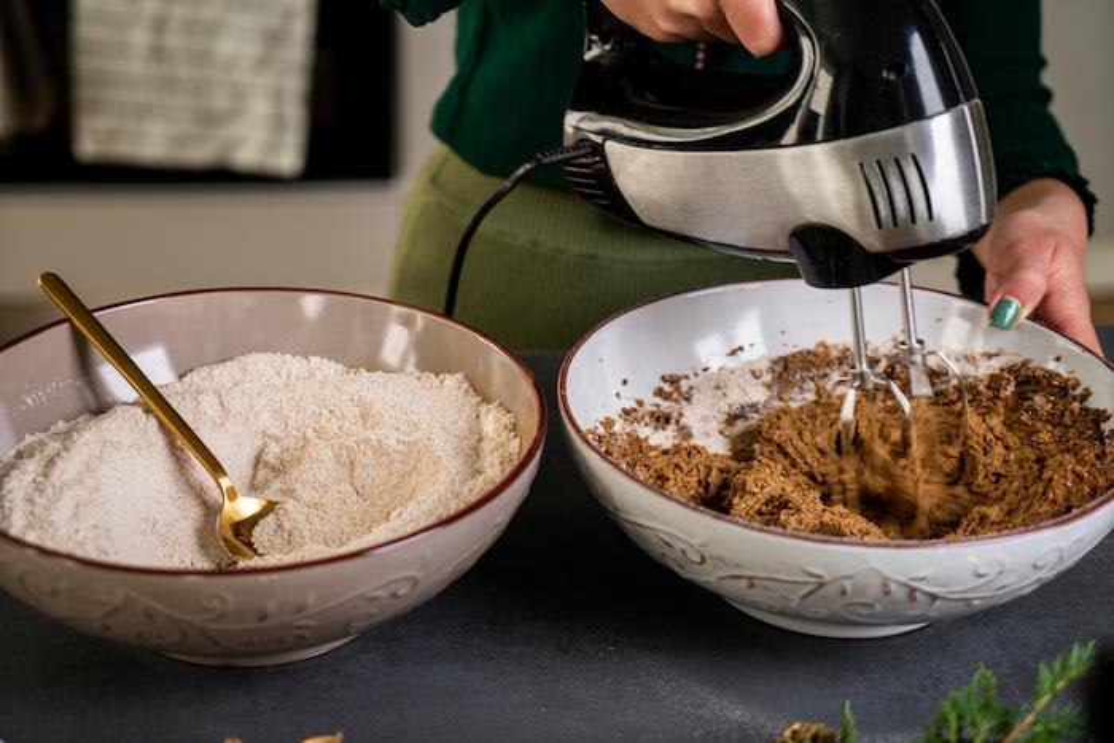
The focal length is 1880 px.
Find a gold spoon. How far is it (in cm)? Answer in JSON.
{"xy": [233, 505], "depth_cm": 81.4}
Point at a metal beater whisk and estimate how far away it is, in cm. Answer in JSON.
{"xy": [877, 379], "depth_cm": 88.6}
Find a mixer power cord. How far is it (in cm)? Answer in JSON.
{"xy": [498, 198], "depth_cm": 94.9}
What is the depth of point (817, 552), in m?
0.733
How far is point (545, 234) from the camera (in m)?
1.184
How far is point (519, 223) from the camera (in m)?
1.192
